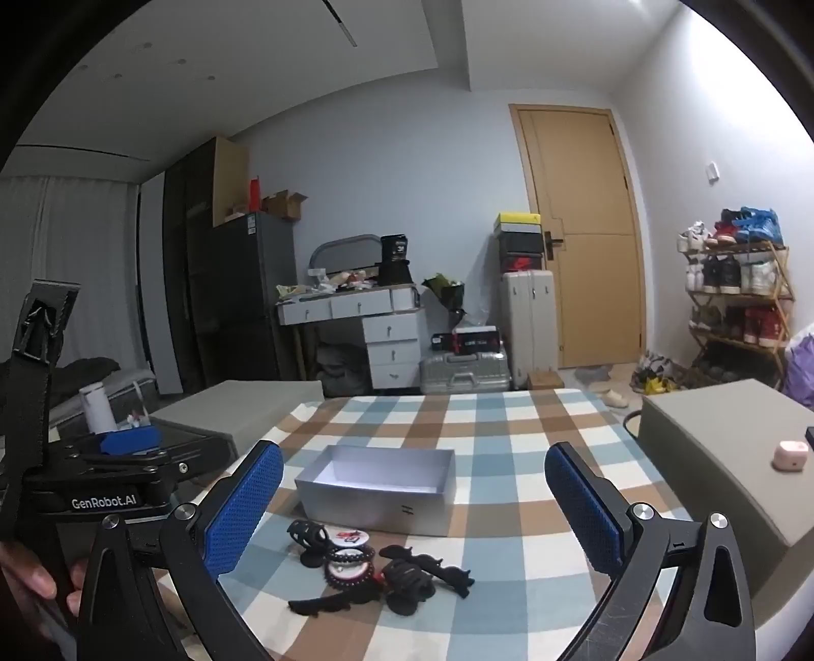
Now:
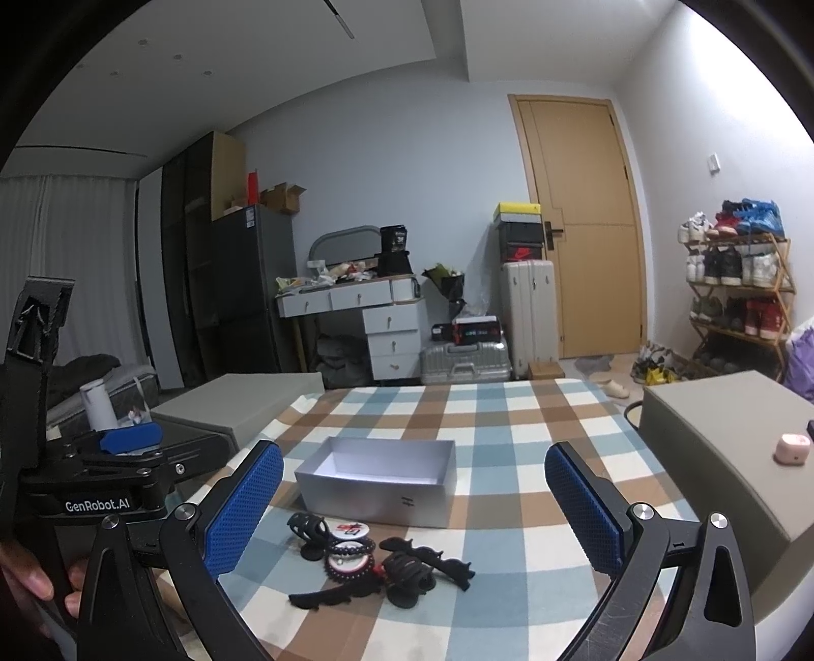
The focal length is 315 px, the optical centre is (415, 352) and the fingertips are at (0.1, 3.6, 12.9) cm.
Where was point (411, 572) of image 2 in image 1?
[411, 579]
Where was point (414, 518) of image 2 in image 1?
[413, 527]
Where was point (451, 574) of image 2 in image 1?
[450, 581]
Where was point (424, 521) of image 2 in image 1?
[423, 529]
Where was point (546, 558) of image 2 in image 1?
[545, 565]
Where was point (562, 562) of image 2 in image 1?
[561, 569]
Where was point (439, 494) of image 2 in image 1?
[439, 503]
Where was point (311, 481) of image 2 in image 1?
[310, 489]
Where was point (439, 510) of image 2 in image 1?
[438, 518]
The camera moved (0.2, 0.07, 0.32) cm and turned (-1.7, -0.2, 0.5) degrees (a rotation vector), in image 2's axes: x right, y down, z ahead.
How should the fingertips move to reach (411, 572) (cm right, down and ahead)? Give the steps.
Match in image 1: (411, 579)
Lens distortion: too large to triangulate
Depth ~ 21.3 cm
Right of the camera ~ -0.4 cm
Down from the camera ~ 18.2 cm
Offset = (right, down, depth) - fingertips = (-0.4, 18.2, 21.3) - (0.1, 3.6, 12.9) = (-0.5, 14.6, 8.4) cm
If I closed now, would that point be between the fingertips? no
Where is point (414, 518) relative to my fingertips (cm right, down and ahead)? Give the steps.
Match in image 1: (413, 527)
Lens distortion: too large to triangulate
Depth ~ 30.8 cm
Right of the camera ~ -0.2 cm
Down from the camera ~ 18.1 cm
Offset = (right, down, depth) - fingertips = (-0.2, 18.1, 30.8) - (0.1, 3.6, 12.9) = (-0.3, 14.5, 17.9) cm
If I closed now, would that point be between the fingertips? no
